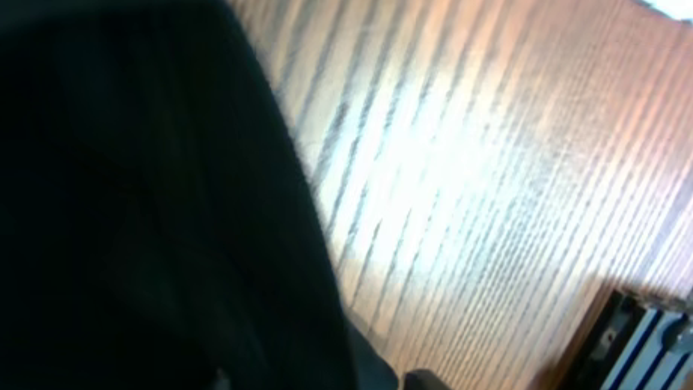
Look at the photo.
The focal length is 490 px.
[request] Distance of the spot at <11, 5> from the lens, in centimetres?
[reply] roughly 12.3 centimeters
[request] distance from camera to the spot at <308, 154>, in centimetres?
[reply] roughly 17.0 centimeters
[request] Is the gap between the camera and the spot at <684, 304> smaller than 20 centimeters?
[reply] no
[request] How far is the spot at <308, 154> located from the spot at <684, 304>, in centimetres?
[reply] roughly 22.8 centimeters
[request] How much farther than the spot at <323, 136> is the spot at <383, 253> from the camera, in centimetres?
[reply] roughly 2.7 centimeters
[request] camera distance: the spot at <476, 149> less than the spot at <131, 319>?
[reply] no
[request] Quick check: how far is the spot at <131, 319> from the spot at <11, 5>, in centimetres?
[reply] roughly 9.9 centimeters
